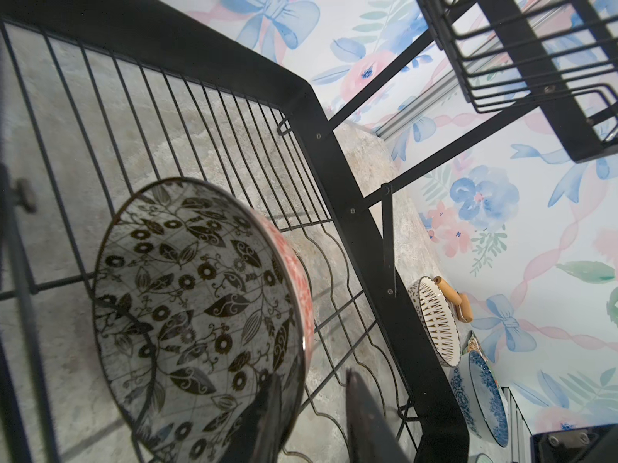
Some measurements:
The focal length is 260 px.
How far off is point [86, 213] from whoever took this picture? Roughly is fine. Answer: Close to 0.16 meters.
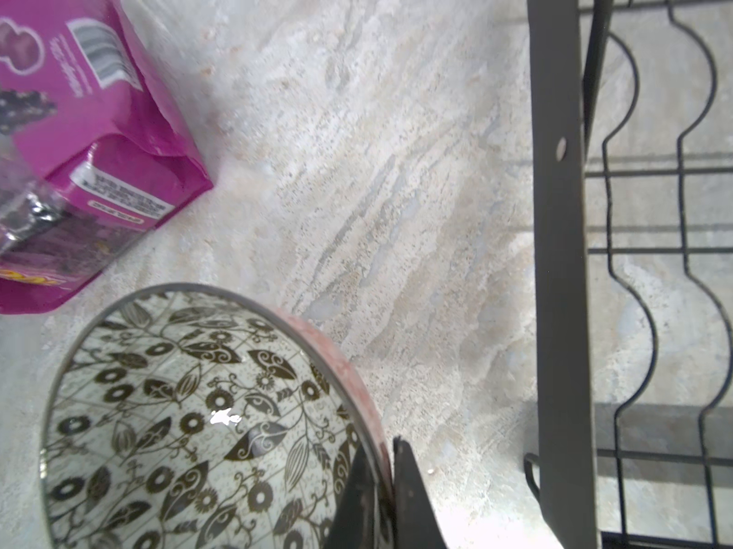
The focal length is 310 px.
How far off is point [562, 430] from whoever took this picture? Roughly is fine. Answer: Close to 0.11 meters.
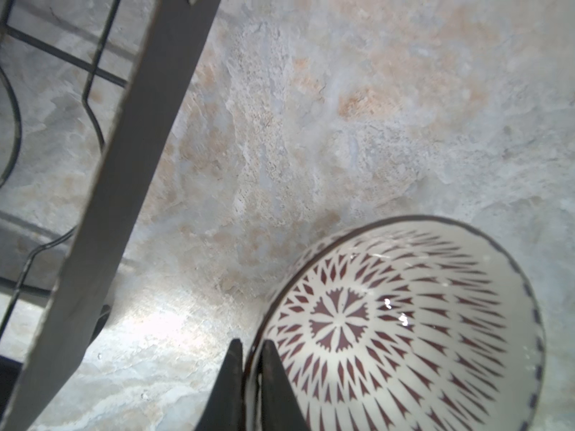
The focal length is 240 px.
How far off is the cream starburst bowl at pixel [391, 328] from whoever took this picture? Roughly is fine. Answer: Close to 0.13 meters.
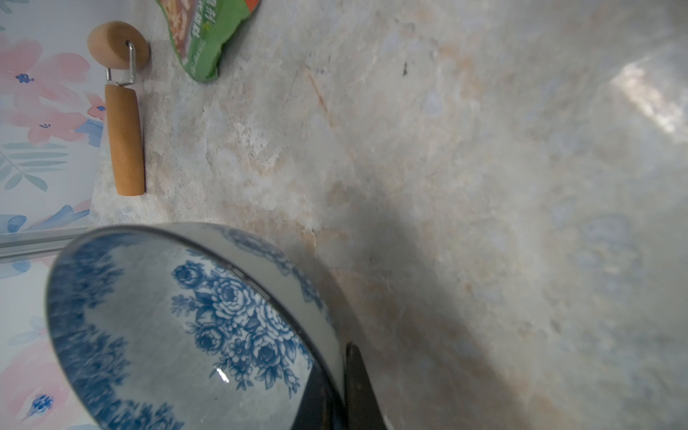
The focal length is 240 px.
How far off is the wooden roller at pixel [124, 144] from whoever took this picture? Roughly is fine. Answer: Close to 0.22 meters.
